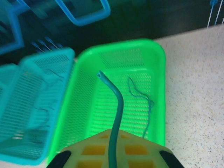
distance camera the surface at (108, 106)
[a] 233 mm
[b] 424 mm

b

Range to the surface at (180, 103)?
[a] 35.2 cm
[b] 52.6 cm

a

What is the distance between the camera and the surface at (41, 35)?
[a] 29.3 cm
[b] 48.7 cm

b

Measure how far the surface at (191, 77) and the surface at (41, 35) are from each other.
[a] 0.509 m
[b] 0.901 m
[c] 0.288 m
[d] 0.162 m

a

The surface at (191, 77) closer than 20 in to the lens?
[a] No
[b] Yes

b

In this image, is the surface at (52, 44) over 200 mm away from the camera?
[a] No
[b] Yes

b

